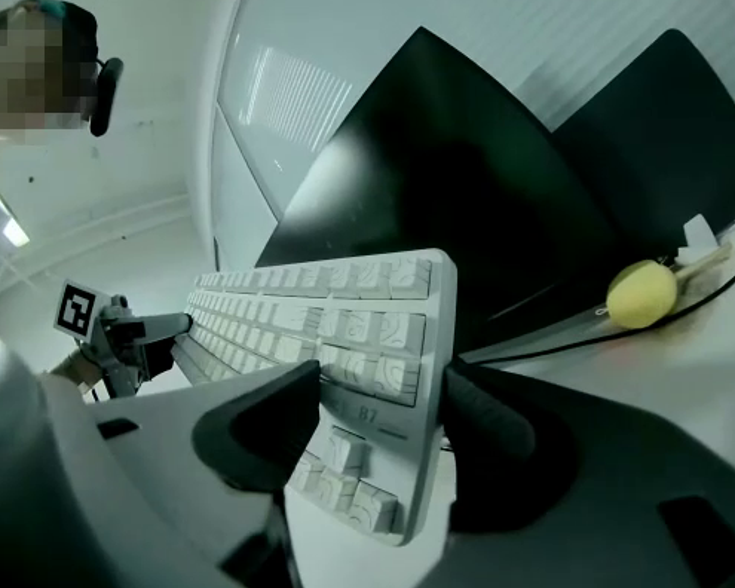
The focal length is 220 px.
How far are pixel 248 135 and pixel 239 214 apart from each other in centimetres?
54.3

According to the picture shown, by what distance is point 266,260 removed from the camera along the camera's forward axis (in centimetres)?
52.3

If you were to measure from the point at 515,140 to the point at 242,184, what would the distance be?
127.2cm

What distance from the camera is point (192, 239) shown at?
2.994 meters

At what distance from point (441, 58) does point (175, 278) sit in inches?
150.24

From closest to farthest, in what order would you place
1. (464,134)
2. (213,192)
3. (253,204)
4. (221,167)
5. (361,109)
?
(464,134), (361,109), (253,204), (221,167), (213,192)

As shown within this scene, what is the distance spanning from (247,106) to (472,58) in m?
0.971

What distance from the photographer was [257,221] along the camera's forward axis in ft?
3.503

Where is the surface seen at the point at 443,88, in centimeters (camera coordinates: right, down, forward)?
(8.8, -23.9, 18.9)

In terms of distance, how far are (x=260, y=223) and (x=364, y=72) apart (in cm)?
88.8

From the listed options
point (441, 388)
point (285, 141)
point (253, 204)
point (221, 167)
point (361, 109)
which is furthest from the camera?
point (221, 167)

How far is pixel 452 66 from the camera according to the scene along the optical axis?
16.9 centimetres

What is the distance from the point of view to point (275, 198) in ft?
2.759

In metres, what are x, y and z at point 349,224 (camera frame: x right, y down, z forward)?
(-0.029, -0.107, 0.337)

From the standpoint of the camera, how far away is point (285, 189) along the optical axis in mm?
758

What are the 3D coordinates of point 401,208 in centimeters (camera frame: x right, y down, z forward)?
(4.5, -11.2, 27.7)

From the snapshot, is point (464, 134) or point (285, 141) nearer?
point (464, 134)

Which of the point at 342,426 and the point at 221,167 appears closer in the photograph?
the point at 342,426

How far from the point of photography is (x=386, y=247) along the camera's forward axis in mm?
311

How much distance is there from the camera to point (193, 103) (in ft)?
3.818

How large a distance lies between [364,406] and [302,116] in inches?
29.68

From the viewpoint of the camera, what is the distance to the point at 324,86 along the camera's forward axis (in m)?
0.436

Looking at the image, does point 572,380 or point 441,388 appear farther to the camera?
point 572,380
